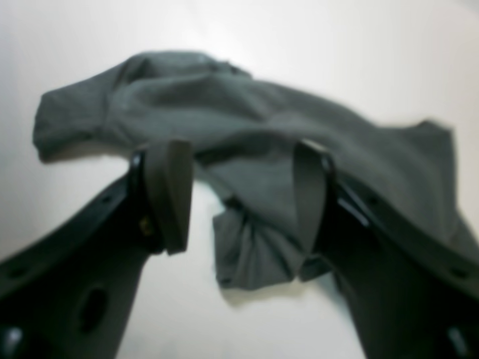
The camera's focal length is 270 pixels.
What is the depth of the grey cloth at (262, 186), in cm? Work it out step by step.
Physical size ≈ 23.1 cm
Opposite edges: (233, 286), (292, 89)
Size in pixels = √((292 − 233)² + (286 − 89)²) = 206 px
Depth = focal length × physical size / size in pixels = 270 × 23.1 / 206 = 30.3 cm
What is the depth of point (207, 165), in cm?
30.0
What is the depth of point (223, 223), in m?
0.286
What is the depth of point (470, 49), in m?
0.359
